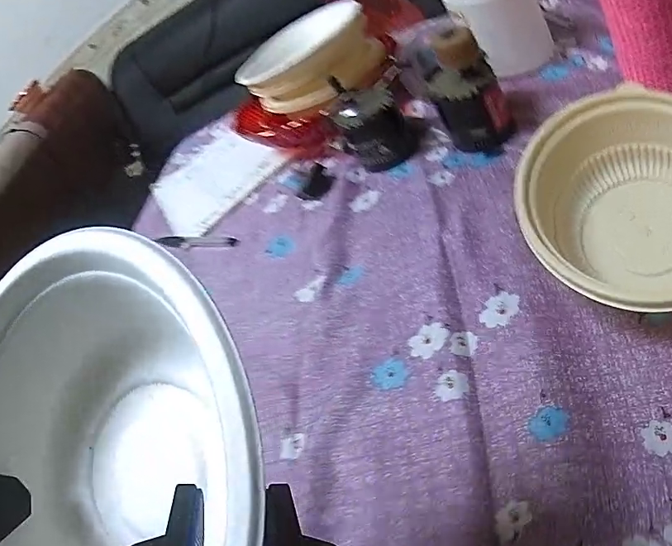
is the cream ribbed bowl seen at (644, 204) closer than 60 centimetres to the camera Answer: Yes
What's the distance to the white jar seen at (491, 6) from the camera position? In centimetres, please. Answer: Estimated at 38.1 centimetres.
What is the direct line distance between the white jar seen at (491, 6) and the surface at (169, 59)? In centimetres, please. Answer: Around 134.8 centimetres, point to point.
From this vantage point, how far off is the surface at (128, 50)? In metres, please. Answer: It's about 1.557 metres away.
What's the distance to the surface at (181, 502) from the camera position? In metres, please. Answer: It's 0.096 metres away.
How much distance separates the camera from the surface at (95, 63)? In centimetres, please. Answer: Maybe 172.4 centimetres.
